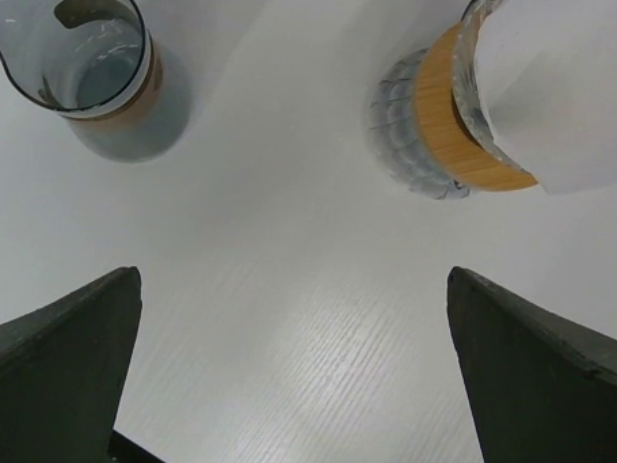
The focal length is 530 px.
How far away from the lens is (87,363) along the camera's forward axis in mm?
111

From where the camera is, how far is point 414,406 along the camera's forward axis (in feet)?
1.291

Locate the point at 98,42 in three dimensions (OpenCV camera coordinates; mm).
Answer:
(-135, -121, 332)

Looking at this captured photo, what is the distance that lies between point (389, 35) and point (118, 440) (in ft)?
1.164

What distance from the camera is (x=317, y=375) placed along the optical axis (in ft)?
1.272

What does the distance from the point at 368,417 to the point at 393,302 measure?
0.283 ft

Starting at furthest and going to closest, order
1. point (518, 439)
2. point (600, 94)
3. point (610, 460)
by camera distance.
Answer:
point (600, 94) → point (518, 439) → point (610, 460)

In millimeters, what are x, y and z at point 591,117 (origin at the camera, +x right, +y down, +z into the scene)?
(134, -54, 251)

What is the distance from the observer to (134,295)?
5.72 inches

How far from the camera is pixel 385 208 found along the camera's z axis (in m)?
0.392

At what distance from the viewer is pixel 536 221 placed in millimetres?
401

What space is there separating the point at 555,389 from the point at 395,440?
0.330m

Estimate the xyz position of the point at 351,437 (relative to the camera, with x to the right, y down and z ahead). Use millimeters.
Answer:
(31, 150, 390)

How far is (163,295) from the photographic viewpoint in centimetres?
37.9

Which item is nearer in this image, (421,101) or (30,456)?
(30,456)

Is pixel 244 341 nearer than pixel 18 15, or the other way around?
pixel 18 15

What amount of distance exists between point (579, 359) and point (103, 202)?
0.350 metres

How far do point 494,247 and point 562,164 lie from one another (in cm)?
18.5

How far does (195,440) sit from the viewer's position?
0.381 metres

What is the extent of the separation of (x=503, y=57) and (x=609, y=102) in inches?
2.31

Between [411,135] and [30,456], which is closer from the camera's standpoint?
[30,456]

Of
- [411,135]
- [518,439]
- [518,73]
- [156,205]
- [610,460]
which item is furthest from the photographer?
[156,205]

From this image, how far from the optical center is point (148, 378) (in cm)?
37.8
